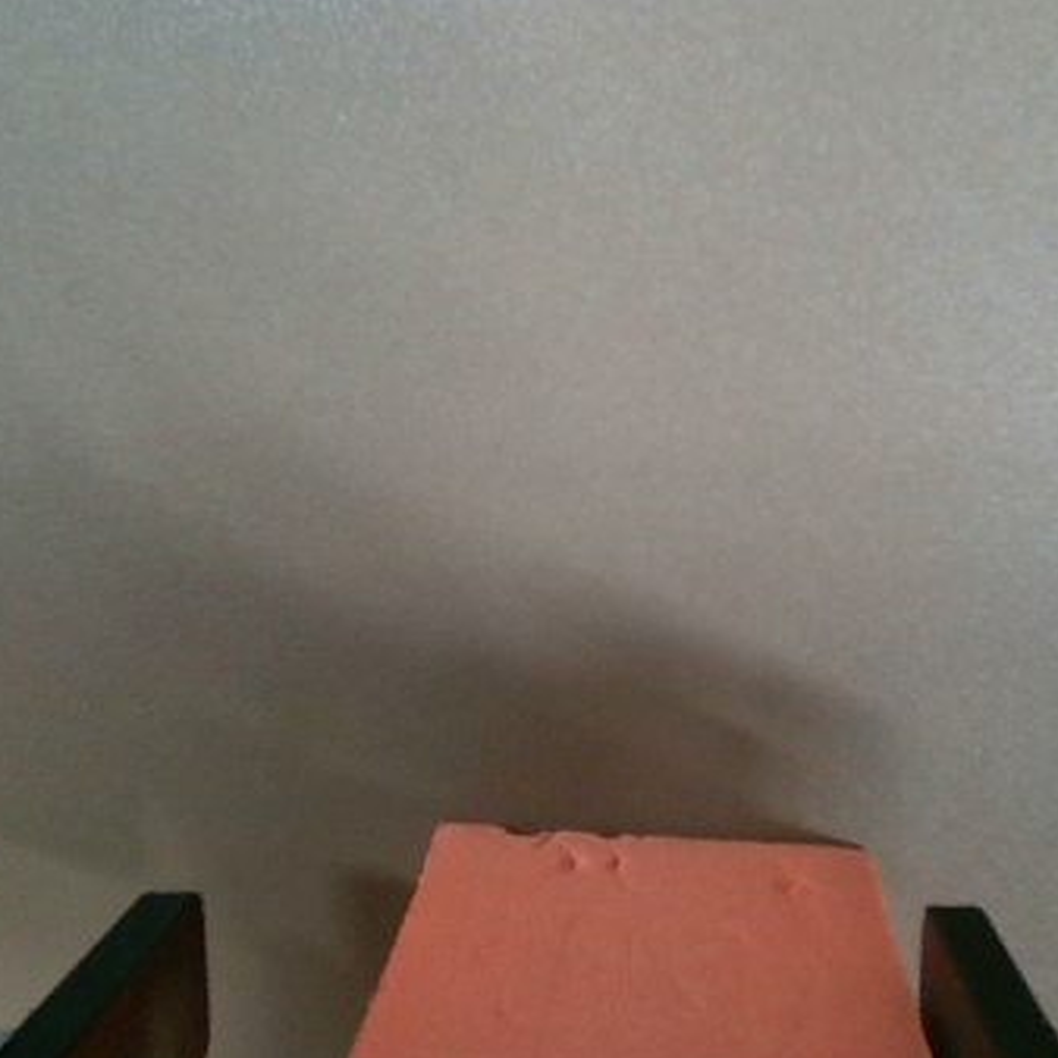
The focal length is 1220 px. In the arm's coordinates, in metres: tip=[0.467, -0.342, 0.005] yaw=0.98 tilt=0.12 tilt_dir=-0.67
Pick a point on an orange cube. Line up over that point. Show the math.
Orange cube: pixel (638, 1047)
Spot straight below the gripper: (564, 966)
Gap right in the image ≈ 0.011 m
Gap up in the image ≈ 0.011 m, after correcting for the viewing angle (in raw pixels, the point is below the landing spot)
Image right, in the arm's axes = (cos(yaw), sin(yaw)) = (cos(0.98), sin(0.98)) = (0.557, 0.830)
Image up, in the arm's axes = (-sin(yaw), cos(yaw)) = (-0.830, 0.557)
Move = gap right · image right + gap up · image up = 0.011 · (0.557, 0.830) + 0.011 · (-0.830, 0.557) = (-0.003, 0.015) m
Goal = tip + move = (0.467, -0.342) + (-0.003, 0.015) = (0.464, -0.327) m
Distance to move = √((-0.003)² + 0.015²) = 0.015 m
Already lined up (within 0.02 m)? 0.015 < 0.02, so yes
